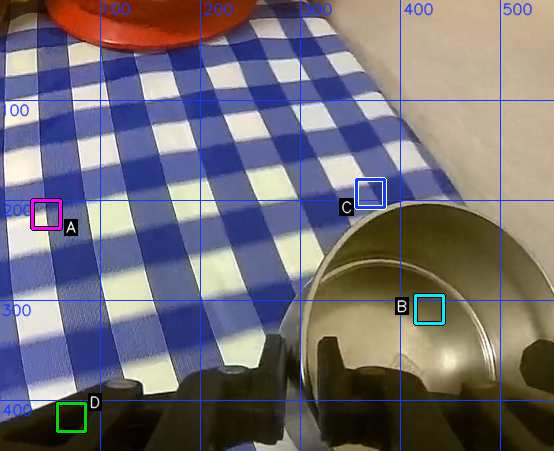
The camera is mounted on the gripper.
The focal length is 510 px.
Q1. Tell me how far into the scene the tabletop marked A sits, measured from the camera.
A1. 305 mm.

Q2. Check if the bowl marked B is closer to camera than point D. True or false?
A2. False.

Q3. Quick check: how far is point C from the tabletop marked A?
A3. 223 mm.

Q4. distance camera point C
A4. 360 mm.

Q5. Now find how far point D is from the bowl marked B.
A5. 164 mm.

